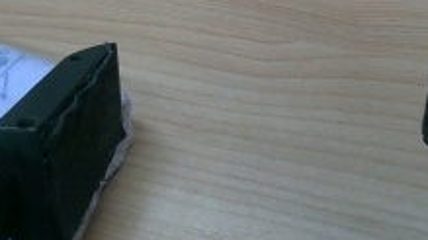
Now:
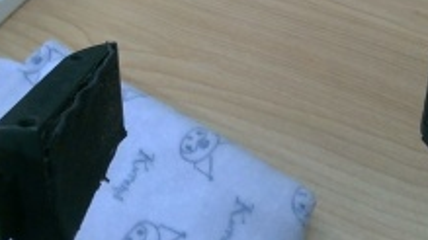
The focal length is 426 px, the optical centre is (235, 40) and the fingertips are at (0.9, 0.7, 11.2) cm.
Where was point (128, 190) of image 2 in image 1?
out of view
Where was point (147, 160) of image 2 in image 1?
out of view
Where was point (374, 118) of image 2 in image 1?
[220, 18]
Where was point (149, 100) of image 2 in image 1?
out of view
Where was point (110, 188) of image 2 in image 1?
out of view
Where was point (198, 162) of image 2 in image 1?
out of view
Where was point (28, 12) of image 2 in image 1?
out of view
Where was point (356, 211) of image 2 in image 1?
[196, 115]
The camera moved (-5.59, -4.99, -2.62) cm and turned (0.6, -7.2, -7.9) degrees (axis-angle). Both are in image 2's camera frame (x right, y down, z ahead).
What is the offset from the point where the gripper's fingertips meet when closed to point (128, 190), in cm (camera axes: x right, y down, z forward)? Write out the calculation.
In image 1: out of view, so can't triangulate
Depth by eye ≈ 19.6 cm
Right of the camera = (x − centre x) × depth / focal length = (128 − 235) × 19.6 / 426 = -4.9 cm
Down from the camera = (y − centre y) × depth / focal length = (190 − 40) × 19.6 / 426 = 6.9 cm
Offset = (right, down, depth) − fingertips = (-4.9, 6.9, 19.6) − (0.9, 0.7, 11.2) = (-5.8, 6.2, 8.4) cm
Between the fingers? no
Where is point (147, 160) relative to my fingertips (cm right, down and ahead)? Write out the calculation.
In image 1: out of view, so can't triangulate
Depth by eye ≈ 20.3 cm
Right of the camera = (x − centre x) × depth / focal length = (147 − 235) × 20.3 / 426 = -4.2 cm
Down from the camera = (y − centre y) × depth / focal length = (160 − 40) × 20.3 / 426 = 5.7 cm
Offset = (right, down, depth) − fingertips = (-4.2, 5.7, 20.3) − (0.9, 0.7, 11.2) = (-5.1, 5.0, 9.1) cm
Between the fingers? no
